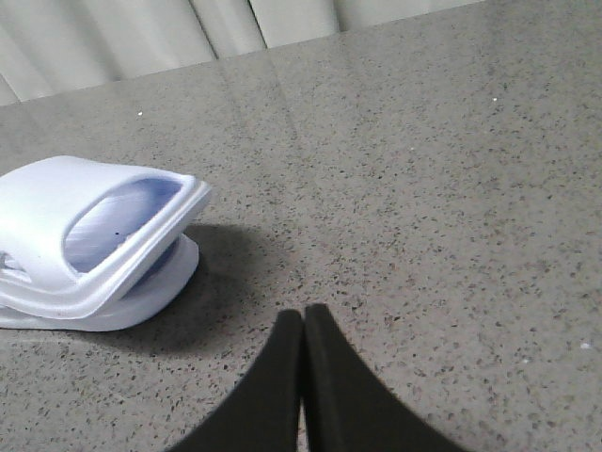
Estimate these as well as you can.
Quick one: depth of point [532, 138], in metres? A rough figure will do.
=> 0.30 m
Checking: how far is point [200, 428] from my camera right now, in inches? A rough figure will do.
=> 3 in
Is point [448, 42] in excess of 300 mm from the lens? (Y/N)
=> Y
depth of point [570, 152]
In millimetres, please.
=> 282 mm
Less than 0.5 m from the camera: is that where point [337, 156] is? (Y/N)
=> Y
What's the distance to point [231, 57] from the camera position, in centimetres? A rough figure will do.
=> 60 cm
